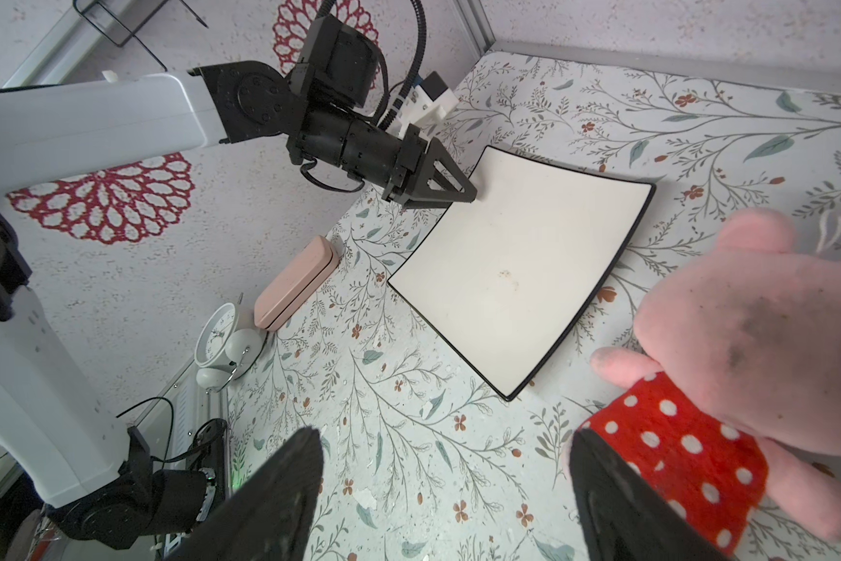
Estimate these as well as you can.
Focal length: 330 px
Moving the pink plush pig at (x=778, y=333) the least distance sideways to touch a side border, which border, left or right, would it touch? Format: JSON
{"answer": "right"}
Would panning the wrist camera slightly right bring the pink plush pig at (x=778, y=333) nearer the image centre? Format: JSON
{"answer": "yes"}
